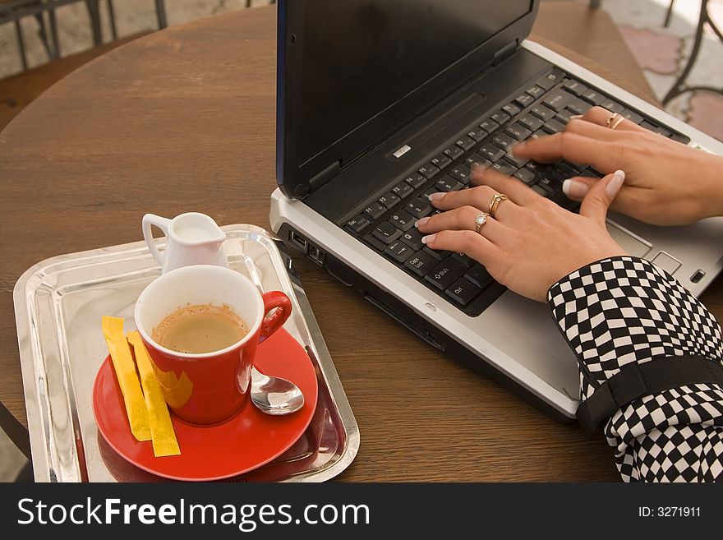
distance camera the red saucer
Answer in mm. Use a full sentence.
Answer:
The distance from the camera to the red saucer comes out to 773 millimetres.
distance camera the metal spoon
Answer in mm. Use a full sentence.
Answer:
The distance from the camera to the metal spoon comes out to 796 millimetres.
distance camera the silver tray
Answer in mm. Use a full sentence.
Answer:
The distance from the camera to the silver tray comes out to 827 millimetres.
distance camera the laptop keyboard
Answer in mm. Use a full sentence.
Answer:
The distance from the camera to the laptop keyboard comes out to 940 millimetres.
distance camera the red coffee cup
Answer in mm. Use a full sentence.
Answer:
The distance from the camera to the red coffee cup comes out to 729 millimetres.
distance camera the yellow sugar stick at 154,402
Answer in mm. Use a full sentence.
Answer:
The distance from the camera to the yellow sugar stick at 154,402 comes out to 775 millimetres.
